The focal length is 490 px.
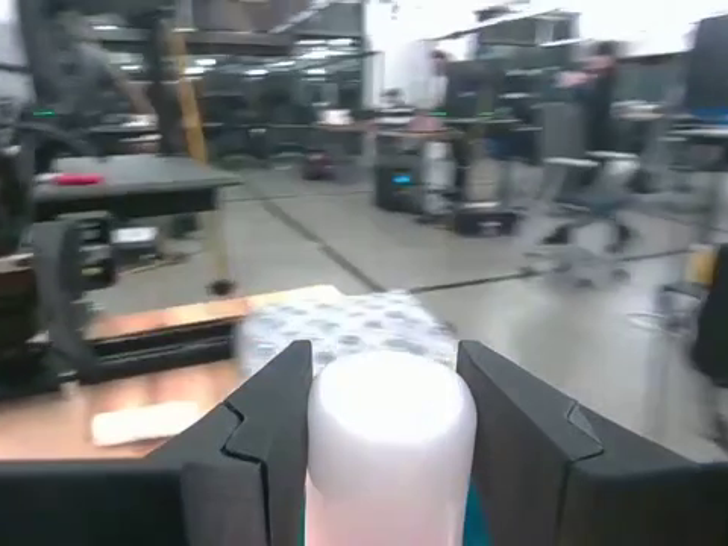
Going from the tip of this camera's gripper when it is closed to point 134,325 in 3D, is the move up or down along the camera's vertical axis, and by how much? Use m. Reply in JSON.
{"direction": "down", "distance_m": 0.044}

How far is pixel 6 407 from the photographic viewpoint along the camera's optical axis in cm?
45.1

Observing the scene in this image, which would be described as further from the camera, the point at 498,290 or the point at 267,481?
the point at 498,290

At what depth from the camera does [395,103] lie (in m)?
5.414

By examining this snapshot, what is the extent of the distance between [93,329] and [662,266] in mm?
3816

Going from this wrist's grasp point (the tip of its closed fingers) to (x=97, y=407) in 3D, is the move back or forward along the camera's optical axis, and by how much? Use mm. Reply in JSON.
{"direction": "forward", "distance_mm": 346}

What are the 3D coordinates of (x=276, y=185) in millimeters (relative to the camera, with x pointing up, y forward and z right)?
(1045, 5905, -1050)

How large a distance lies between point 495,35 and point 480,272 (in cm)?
288.2

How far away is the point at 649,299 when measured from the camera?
9.752 ft

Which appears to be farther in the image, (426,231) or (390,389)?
(426,231)

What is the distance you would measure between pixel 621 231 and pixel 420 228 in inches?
63.50

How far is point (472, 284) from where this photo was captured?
126.47 inches

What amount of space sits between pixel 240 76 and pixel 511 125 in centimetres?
302.7

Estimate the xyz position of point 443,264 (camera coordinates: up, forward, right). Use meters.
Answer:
(0.059, 3.563, 0.565)

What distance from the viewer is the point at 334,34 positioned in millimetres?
5329

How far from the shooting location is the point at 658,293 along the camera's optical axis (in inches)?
116.80

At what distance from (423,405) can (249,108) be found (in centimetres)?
586.2

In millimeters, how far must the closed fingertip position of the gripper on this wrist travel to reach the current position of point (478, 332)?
2509

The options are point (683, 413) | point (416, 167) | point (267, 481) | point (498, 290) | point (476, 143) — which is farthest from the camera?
point (416, 167)

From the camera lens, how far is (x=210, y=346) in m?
0.549

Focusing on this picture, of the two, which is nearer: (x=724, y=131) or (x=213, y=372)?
(x=213, y=372)

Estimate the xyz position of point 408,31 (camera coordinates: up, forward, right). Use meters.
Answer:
(2.569, 5.270, 0.472)

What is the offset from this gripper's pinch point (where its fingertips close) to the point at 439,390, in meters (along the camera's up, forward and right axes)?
(-0.002, -0.019, 0.007)

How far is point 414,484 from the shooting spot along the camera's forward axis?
8.1 centimetres

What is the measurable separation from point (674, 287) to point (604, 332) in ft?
2.251

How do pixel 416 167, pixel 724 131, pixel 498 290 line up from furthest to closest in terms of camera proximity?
pixel 416 167 → pixel 498 290 → pixel 724 131

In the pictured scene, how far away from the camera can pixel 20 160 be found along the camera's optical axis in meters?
0.332
